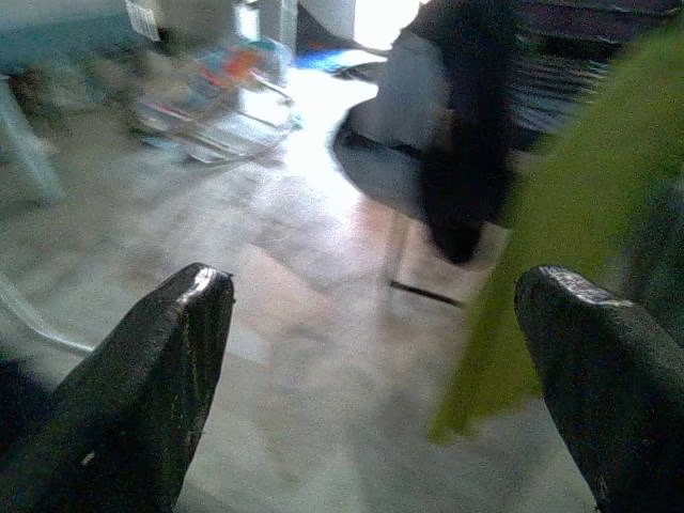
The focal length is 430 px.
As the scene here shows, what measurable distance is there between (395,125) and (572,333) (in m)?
0.47

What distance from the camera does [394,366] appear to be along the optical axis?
100.5cm

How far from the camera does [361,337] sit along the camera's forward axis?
1.06m

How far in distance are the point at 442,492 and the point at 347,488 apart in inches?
7.17

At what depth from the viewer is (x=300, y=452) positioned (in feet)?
2.79

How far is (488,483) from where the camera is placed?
84.1cm

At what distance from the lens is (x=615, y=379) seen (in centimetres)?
6.8

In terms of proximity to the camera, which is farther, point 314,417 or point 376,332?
point 376,332

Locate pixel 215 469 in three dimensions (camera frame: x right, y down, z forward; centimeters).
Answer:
(-24.0, 41.3, 81.6)

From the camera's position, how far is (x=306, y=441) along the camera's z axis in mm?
865

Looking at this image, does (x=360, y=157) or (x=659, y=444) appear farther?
(x=360, y=157)

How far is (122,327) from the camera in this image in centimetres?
7.1

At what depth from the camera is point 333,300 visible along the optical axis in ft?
3.79

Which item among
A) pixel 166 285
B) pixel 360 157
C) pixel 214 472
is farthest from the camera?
pixel 214 472

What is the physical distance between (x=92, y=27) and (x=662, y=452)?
2.026 feet

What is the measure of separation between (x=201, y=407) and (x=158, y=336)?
0.075 feet

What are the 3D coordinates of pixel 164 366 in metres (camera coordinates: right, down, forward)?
(-0.027, 0.017, 0.065)

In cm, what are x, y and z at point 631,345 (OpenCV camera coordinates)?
(4.4, 1.4, 6.6)

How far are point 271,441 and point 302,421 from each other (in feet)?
0.24

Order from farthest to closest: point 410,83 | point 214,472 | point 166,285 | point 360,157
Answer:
point 214,472 → point 360,157 → point 410,83 → point 166,285

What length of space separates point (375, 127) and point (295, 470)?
2.146 ft

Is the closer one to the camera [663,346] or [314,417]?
[663,346]

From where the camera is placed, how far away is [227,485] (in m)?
0.80
